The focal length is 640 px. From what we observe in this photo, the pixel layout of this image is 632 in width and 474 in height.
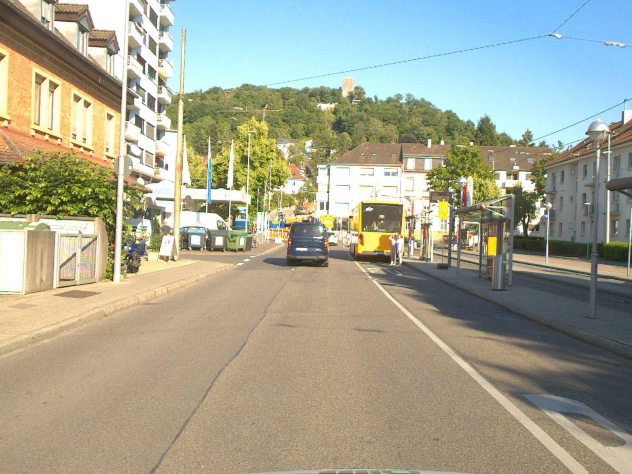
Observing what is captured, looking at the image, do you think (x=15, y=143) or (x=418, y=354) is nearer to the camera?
(x=418, y=354)

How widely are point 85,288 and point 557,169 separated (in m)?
69.0

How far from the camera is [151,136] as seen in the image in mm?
63685

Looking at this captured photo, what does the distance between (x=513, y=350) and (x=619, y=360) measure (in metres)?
1.41

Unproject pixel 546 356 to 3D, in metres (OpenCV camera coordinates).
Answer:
(3.16, 1.56, 8.64)

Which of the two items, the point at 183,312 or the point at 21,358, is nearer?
the point at 21,358

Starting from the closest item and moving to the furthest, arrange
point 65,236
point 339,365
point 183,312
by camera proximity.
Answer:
point 339,365 → point 183,312 → point 65,236

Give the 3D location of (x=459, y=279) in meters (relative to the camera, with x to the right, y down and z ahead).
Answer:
(5.18, 1.44, 22.76)

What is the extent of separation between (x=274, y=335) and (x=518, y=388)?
4278 mm

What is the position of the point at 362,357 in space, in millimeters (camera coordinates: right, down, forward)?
(619, 1520, 8446)

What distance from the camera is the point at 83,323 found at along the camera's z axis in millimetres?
11184

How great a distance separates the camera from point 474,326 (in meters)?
11.6

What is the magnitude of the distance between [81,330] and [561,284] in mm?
17501

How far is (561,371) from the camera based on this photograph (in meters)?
7.62

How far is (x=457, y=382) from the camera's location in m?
6.87

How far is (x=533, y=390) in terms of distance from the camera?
6649 mm

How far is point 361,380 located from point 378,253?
27787 millimetres

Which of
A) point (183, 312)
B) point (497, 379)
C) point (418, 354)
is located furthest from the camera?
point (183, 312)

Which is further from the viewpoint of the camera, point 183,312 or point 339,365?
point 183,312

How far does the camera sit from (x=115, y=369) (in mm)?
7417

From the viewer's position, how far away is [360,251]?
35.0m

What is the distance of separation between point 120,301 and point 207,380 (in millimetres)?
7595

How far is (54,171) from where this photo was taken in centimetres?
1759
